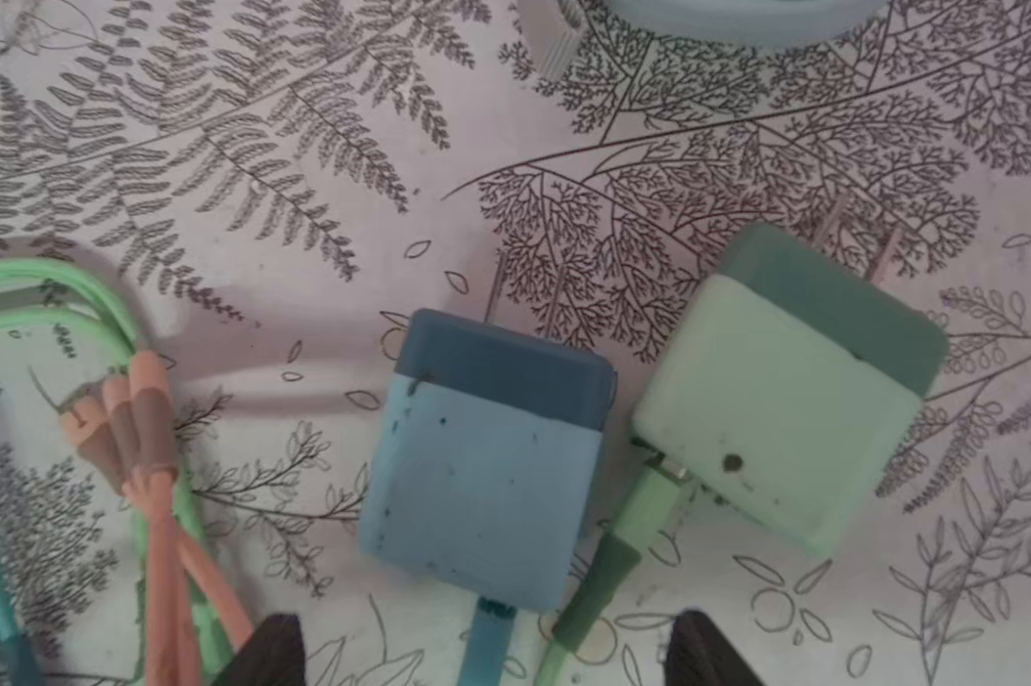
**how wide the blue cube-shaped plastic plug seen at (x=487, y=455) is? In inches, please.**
1.5 in.

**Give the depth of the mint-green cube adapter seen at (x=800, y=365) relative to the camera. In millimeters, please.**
117 mm.

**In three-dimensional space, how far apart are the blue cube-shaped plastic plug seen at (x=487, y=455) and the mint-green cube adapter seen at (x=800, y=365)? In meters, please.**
0.058 m.

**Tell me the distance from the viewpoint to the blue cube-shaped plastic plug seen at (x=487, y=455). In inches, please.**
4.7 in.

